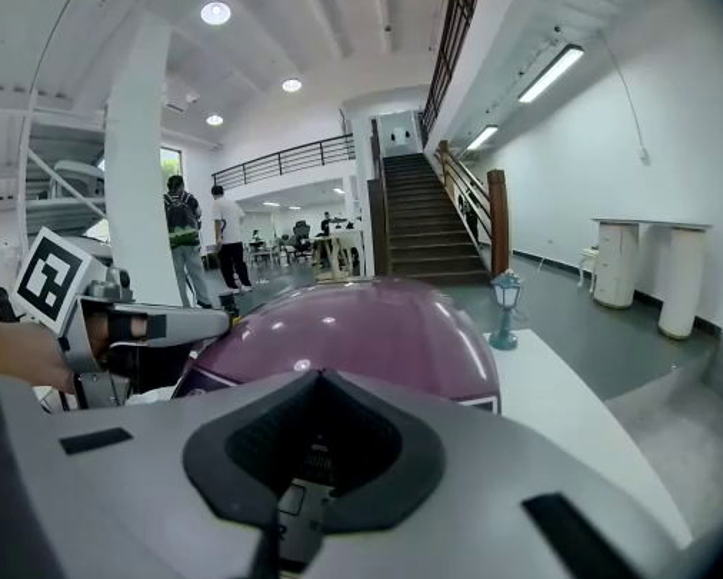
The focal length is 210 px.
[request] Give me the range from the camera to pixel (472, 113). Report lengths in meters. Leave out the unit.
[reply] 2.71
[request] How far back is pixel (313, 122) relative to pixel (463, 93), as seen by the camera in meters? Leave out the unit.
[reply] 3.57
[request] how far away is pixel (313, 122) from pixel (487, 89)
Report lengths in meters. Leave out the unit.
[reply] 5.67
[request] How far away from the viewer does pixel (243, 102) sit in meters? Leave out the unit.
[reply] 5.02
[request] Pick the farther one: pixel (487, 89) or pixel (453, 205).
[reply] pixel (453, 205)
